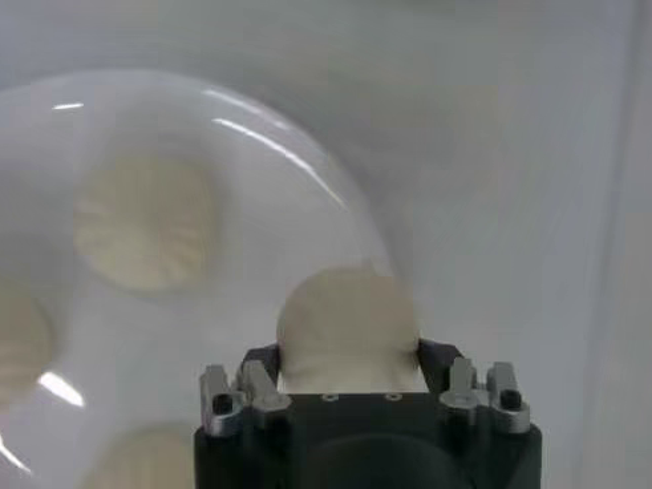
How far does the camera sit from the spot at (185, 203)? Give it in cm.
27.0

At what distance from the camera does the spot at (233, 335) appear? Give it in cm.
28.3

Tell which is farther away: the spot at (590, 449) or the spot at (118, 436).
spot at (590, 449)

